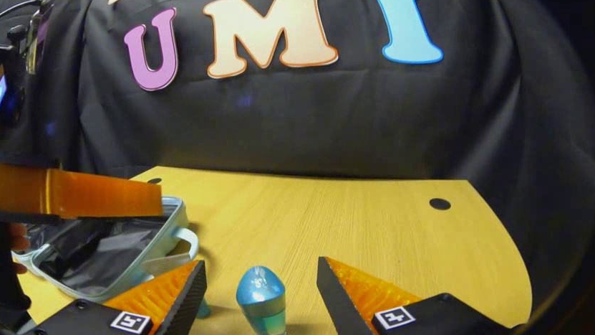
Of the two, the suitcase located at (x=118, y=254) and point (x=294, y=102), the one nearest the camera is the suitcase located at (x=118, y=254).
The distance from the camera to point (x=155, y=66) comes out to 59.1 centimetres.
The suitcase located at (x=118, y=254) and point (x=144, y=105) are 61.2 centimetres apart.
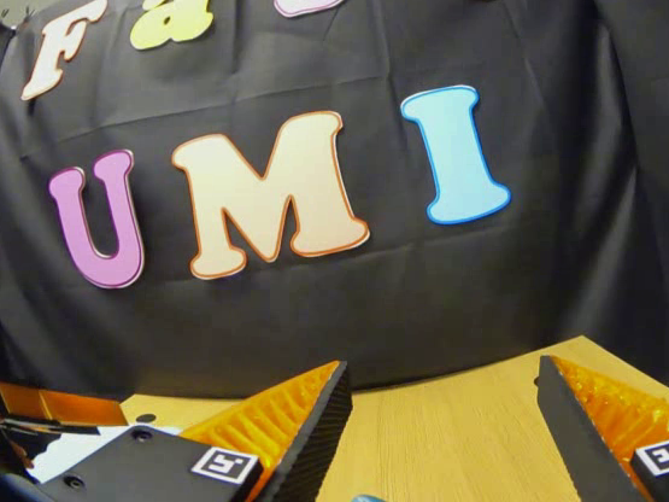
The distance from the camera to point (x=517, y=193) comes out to 69.4 centimetres.
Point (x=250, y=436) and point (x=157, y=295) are 75.7 centimetres apart.
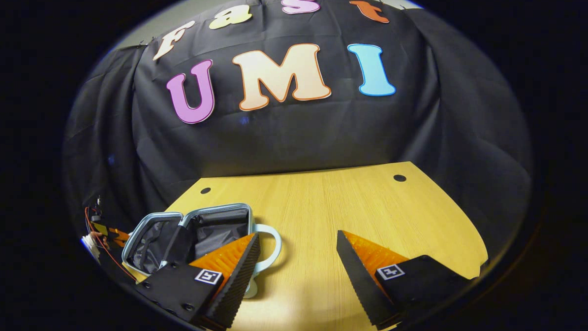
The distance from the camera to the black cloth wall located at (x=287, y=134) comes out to 63.0 centimetres.
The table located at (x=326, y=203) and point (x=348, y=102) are 44.9 centimetres apart.
